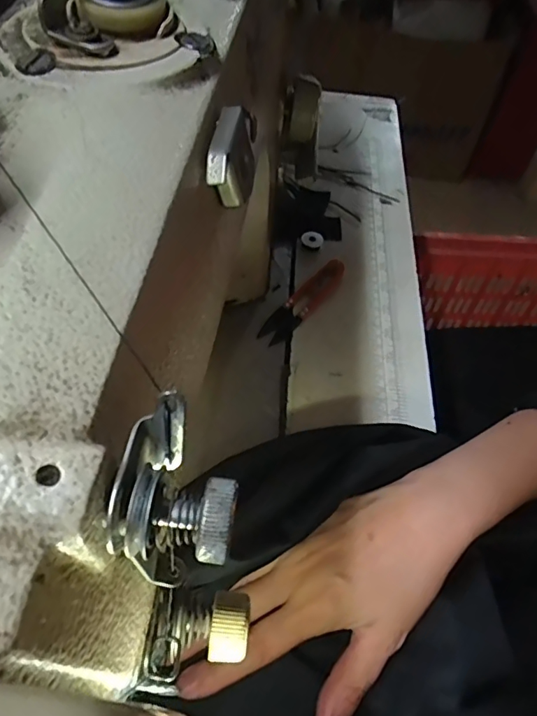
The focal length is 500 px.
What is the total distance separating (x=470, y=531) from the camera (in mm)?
269

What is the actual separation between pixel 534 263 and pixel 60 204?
84.8cm

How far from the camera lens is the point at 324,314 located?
0.416 m

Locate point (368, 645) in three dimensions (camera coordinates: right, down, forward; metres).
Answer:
(0.052, 0.148, 0.260)

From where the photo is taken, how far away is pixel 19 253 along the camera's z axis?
0.107 meters

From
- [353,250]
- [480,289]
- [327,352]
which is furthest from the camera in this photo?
[480,289]

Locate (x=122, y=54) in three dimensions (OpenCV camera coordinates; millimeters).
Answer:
(-45, -94, 156)

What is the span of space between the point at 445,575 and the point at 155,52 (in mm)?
267

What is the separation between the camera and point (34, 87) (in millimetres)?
145

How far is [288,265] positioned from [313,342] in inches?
3.66

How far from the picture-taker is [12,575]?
2.96 inches

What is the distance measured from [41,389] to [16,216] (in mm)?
46

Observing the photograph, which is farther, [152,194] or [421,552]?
[421,552]

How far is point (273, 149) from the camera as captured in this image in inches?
14.89

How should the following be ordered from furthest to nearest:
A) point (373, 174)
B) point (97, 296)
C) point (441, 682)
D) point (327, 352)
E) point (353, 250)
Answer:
point (373, 174), point (353, 250), point (327, 352), point (441, 682), point (97, 296)

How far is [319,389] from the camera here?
1.236ft

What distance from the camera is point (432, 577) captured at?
263mm

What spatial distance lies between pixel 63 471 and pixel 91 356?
0.025m

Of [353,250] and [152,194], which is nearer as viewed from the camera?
[152,194]

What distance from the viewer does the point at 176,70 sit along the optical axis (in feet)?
0.511

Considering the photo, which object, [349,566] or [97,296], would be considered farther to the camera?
[349,566]

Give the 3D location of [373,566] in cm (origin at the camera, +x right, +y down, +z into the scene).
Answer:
(5.5, 10.9, 26.3)

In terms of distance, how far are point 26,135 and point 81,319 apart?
0.208 ft
